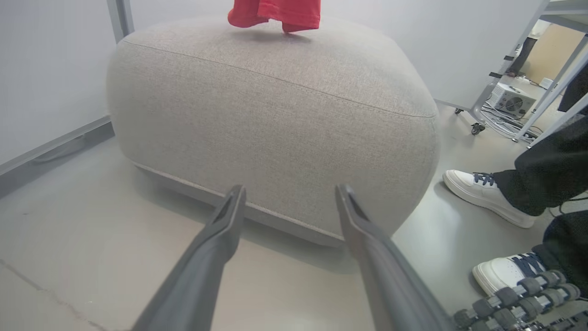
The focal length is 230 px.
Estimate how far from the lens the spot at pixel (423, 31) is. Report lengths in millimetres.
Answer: 1166 mm
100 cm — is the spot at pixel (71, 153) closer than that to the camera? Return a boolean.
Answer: true
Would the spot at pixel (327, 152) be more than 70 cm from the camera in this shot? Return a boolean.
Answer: false
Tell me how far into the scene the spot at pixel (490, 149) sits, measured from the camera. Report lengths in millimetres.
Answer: 1115 mm
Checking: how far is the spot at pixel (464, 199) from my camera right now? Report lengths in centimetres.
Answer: 72.4 cm
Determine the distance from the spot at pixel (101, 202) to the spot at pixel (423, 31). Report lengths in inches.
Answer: 61.5 in
